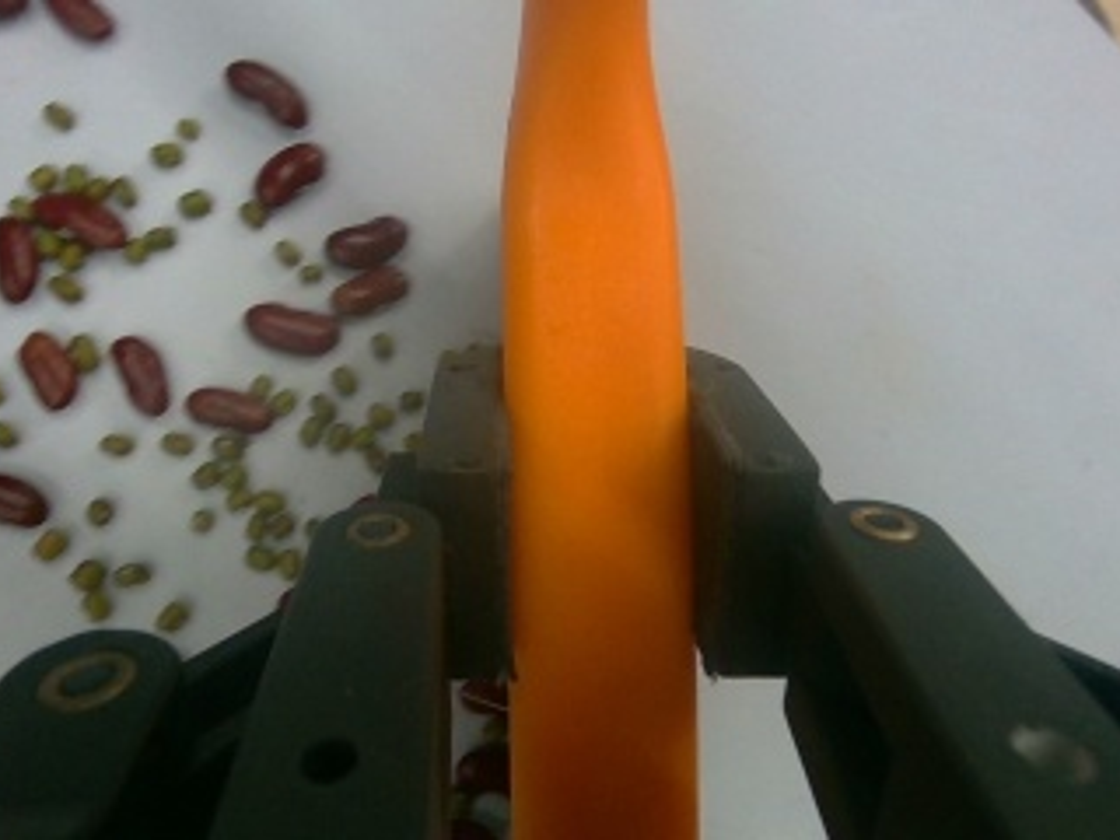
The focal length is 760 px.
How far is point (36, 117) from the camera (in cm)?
13.8
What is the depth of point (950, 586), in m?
0.061
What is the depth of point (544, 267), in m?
0.077
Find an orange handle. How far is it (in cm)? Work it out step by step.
Location: (593, 316)
Endpoints: (513, 421), (684, 418)
Apparent span = √((684 − 513)² + (421 − 418)²) = 171 px
Real span ≈ 1.8 cm
Depth = focal length × real span / apparent span = 760 × 1.8 / 171 = 8.0 cm
